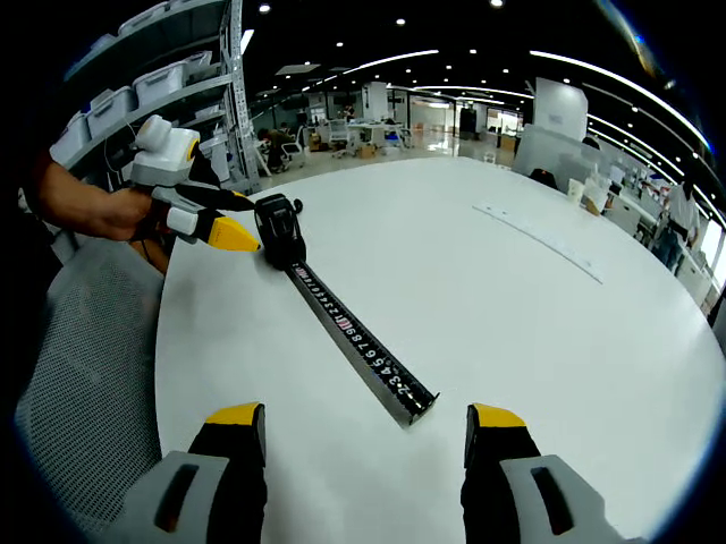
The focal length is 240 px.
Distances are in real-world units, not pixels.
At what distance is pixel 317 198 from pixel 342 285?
0.29m

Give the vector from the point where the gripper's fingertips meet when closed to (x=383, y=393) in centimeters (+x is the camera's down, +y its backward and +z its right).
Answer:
(1.6, -4.2, 1.0)

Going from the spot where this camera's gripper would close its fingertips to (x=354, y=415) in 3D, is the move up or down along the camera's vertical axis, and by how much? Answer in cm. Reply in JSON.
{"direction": "down", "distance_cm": 3.0}

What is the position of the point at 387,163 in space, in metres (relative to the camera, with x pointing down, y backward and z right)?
(-0.413, -0.709, 0.071)

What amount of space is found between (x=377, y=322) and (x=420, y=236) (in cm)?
17.2

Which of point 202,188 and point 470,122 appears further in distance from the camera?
point 470,122

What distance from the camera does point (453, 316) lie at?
0.733 feet

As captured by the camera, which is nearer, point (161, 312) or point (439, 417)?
point (439, 417)

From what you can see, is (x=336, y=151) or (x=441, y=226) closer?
(x=441, y=226)

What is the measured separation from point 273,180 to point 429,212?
3577mm

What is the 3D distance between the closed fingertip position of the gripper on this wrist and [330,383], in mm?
63

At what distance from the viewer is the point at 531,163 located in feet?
2.60

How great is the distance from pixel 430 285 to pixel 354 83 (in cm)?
644.0

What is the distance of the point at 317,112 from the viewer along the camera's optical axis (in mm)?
4557

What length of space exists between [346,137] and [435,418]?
16.720 ft

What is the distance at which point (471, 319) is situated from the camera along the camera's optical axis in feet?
0.72

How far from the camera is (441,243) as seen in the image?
32.4 centimetres

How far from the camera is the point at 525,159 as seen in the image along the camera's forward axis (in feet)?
2.66

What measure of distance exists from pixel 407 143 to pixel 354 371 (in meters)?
5.20

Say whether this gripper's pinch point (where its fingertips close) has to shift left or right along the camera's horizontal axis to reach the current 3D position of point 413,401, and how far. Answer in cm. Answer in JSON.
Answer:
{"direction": "right", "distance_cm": 2.9}

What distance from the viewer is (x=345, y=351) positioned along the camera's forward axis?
196 mm

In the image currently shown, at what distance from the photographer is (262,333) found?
0.22 meters

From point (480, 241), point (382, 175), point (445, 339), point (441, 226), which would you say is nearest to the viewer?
point (445, 339)

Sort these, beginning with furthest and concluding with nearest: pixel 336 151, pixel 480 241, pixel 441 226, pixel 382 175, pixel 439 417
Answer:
1. pixel 336 151
2. pixel 382 175
3. pixel 441 226
4. pixel 480 241
5. pixel 439 417

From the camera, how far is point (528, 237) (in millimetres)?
343

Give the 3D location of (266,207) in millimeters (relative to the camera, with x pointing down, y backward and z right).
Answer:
(-99, -261, -120)

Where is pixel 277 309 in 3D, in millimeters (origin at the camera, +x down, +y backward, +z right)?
(21, -241, -93)
